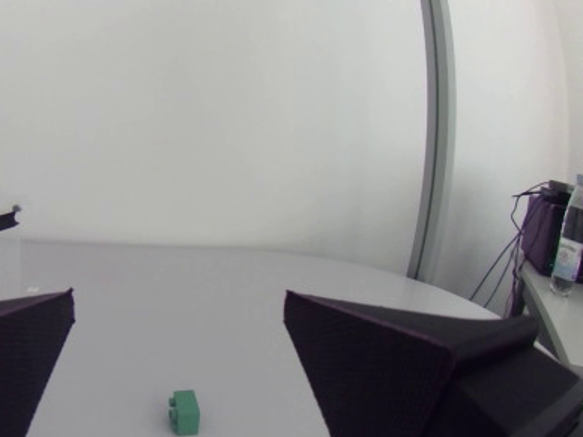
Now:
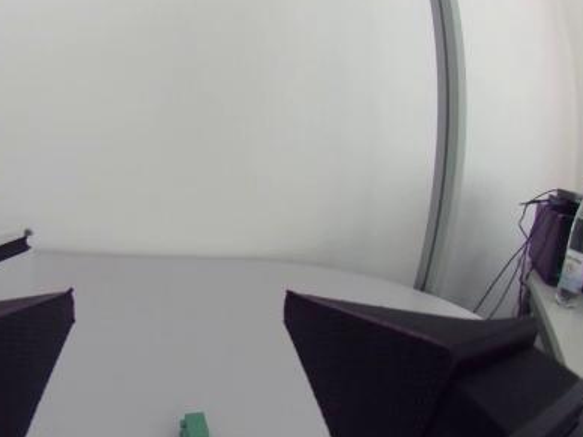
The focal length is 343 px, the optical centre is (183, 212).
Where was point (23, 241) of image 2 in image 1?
[11, 216]
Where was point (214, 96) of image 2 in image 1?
[205, 86]
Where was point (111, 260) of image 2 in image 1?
[101, 249]
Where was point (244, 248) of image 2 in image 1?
[234, 238]
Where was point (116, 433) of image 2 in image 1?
[103, 413]
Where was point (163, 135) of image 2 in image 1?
[153, 124]
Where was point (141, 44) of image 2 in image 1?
[134, 34]
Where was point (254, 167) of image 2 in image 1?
[245, 157]
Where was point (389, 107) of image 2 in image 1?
[380, 100]
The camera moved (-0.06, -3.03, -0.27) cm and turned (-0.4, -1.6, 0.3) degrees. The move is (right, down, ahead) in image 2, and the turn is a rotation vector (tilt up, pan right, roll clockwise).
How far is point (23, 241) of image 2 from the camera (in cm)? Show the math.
In image 1: (11, 216)
Lens distortion: too large to triangulate
Depth by eye: about 37.8 cm
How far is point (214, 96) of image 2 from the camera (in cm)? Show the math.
In image 1: (205, 86)
Lens distortion: too large to triangulate
Depth by eye: about 74.3 cm
